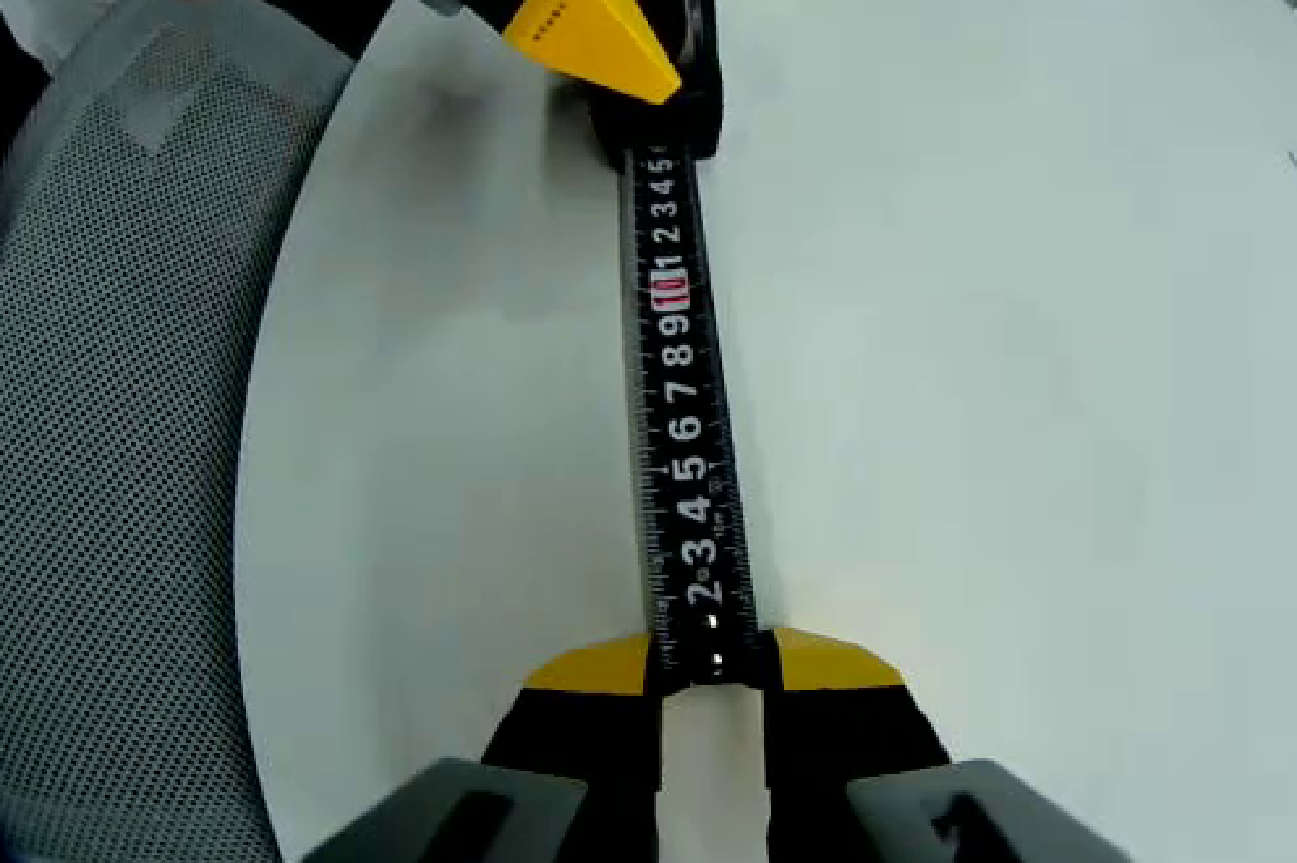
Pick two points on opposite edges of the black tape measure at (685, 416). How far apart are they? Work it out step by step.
Real size ~ 2.2 cm
Endpoints: (634, 421), (727, 413)
Size in pixels = sqrt((727 - 634)**2 + (421 - 413)**2) = 93 px
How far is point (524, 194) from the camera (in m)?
0.182
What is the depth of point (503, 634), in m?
0.128
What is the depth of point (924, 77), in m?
0.197
